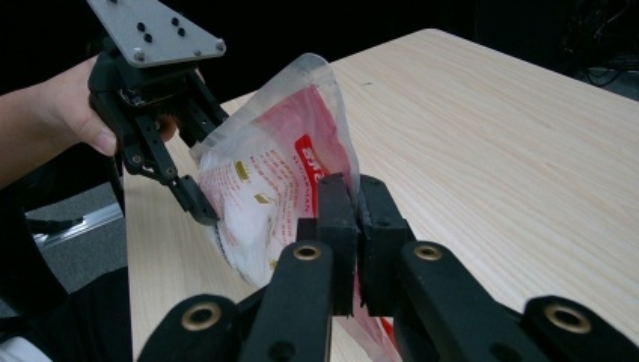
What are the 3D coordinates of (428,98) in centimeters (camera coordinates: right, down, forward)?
(15.4, -11.5, 45.9)

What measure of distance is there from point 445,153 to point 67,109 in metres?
0.357

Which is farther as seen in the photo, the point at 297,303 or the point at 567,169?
the point at 567,169

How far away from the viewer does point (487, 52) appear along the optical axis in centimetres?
53.0

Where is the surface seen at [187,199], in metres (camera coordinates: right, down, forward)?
(-0.093, 0.014, 0.231)

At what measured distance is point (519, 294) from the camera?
0.251m

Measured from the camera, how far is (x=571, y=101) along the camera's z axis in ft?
1.340

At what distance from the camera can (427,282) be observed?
0.062 metres

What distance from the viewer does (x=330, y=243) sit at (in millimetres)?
78

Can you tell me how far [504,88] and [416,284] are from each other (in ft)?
1.570

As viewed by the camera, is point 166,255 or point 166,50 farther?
point 166,255

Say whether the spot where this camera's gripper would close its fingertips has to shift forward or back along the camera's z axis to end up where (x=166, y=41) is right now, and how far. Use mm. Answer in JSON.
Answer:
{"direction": "forward", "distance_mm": 83}

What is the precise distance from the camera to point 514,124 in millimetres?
394

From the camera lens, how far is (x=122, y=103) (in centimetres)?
22.4

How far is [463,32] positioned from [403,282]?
5.175 ft

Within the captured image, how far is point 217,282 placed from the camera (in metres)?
0.300

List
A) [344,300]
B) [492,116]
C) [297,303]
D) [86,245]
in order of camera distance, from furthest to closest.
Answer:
[86,245] > [492,116] > [344,300] > [297,303]

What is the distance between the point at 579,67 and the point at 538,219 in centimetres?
154.1

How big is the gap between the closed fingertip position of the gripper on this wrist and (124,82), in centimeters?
18.2

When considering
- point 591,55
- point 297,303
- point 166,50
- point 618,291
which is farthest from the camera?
point 591,55

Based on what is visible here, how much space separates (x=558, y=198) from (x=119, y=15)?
378 millimetres

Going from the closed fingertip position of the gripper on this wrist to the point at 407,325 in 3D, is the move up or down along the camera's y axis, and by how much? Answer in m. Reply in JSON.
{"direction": "down", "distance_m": 0.026}

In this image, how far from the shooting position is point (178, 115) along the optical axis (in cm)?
25.9

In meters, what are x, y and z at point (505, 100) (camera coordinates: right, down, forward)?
(0.247, -0.106, 0.431)

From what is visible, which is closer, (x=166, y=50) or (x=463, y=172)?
(x=166, y=50)

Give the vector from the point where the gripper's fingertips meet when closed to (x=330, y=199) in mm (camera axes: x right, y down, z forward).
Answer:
(-6, -1, -22)

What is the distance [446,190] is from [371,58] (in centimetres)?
33.4
